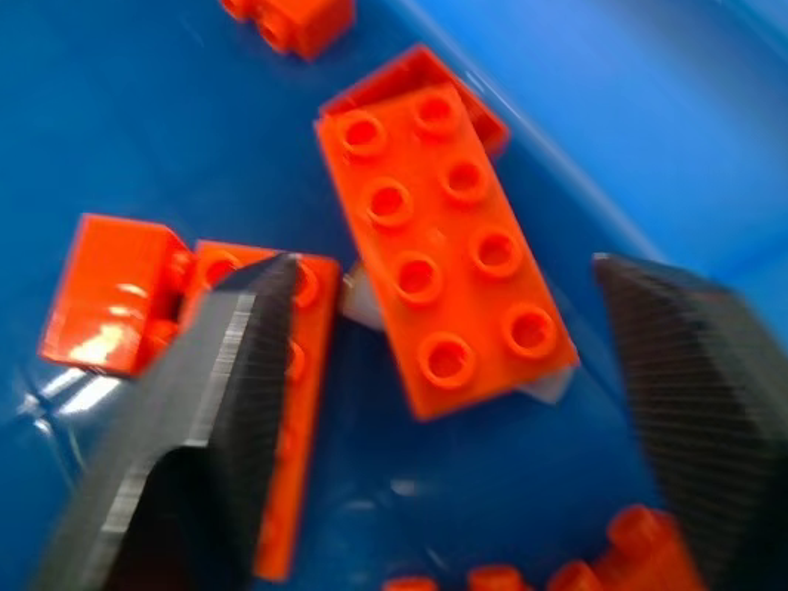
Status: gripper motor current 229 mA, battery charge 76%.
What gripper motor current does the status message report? 229 mA
With the gripper opened to 1cm, will the orange eight-stud brick at (433, 237) fit between the fingers? Write 1 for yes and 0 for no. 0
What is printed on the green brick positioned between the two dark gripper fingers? That brick is orange, not green.
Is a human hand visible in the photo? No, none is visible.
Along its longest axis, how long is the orange eight-stud brick at (433, 237)? about 6.0cm
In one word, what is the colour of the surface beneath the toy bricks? Blue
